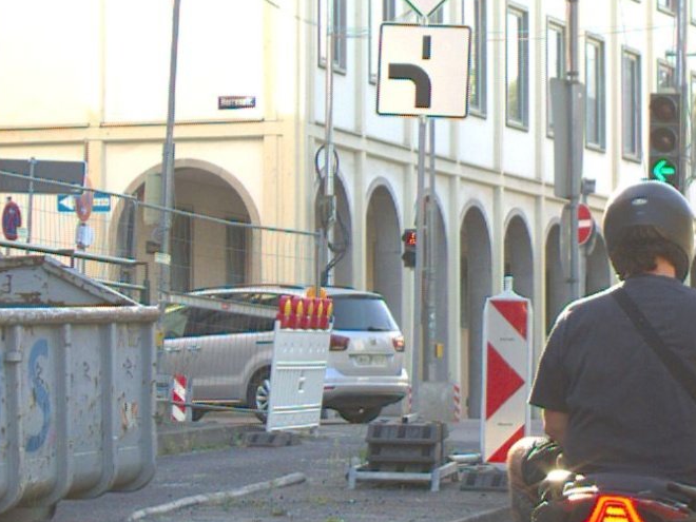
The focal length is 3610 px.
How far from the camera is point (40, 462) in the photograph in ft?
60.5

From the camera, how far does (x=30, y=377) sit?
60.2 feet

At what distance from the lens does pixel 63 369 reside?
1884cm

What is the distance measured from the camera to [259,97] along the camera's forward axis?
53504 millimetres

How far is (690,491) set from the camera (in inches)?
396

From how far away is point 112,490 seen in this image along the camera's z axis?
781 inches

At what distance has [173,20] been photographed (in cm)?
5408
